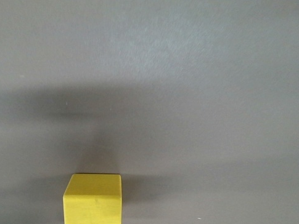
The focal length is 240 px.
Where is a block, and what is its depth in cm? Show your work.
Location: (92, 208)
Edge pixels: (63, 209), (121, 209)
Size in pixels = 121 - 63 = 58 px
Physical size ≈ 5.0 cm
Distance = focal length * physical size / size in pixels = 240 * 5.0 / 58 = 20.7 cm
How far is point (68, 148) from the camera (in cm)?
24.0
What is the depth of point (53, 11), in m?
0.20
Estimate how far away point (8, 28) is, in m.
0.21
